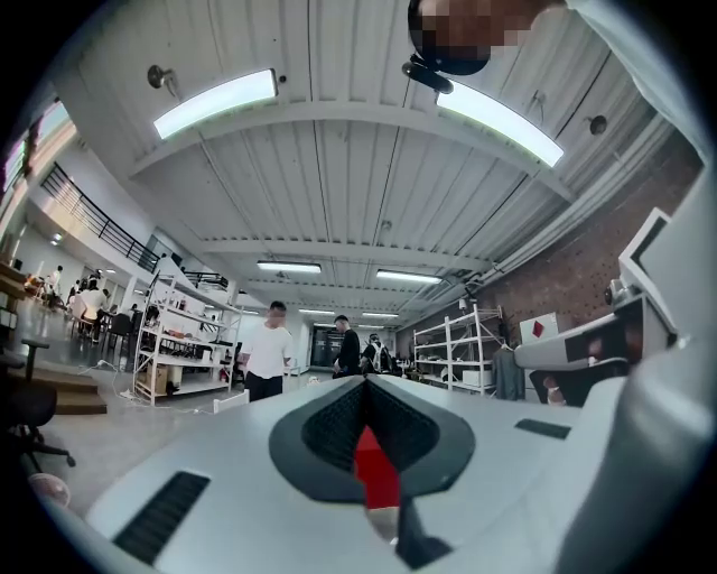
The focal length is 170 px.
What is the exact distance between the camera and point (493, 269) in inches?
95.17

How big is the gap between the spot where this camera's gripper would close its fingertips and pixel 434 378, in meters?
4.63

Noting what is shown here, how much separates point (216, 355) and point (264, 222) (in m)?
2.83

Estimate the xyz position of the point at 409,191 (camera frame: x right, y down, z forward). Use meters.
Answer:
(0.547, -1.144, 1.722)

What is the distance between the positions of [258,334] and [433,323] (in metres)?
5.04

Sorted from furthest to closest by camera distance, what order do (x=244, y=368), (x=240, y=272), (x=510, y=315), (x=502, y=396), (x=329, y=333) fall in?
(x=329, y=333)
(x=240, y=272)
(x=244, y=368)
(x=510, y=315)
(x=502, y=396)

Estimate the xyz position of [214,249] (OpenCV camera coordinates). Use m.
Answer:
(-2.740, -0.785, 2.522)

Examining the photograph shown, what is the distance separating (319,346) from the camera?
6060 millimetres

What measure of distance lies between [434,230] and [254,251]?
2911 mm

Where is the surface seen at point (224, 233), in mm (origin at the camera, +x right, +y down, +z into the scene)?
(-2416, -1021, 2422)

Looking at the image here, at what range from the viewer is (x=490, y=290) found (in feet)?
9.65

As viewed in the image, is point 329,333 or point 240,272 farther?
point 329,333

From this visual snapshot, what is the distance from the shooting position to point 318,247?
2.65 m

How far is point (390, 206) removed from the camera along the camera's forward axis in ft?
6.47

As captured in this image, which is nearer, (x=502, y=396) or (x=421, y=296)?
(x=502, y=396)

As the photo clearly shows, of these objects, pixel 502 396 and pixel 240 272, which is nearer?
pixel 502 396

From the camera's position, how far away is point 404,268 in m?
3.43

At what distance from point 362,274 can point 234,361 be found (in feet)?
12.74

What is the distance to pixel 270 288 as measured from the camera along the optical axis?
4462mm

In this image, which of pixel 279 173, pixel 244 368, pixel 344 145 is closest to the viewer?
pixel 344 145

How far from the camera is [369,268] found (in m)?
3.51

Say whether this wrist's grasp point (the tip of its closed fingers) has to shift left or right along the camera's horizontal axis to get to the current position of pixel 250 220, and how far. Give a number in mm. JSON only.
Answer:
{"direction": "left", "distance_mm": 1685}

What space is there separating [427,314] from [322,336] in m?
3.90

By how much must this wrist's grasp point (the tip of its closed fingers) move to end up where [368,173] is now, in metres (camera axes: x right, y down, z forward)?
(0.061, -1.290, 1.444)

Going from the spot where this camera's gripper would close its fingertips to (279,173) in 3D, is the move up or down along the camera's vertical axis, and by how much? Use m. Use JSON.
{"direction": "up", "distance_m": 1.344}

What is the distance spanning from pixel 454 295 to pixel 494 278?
50.79 inches

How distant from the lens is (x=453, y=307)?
4252 millimetres
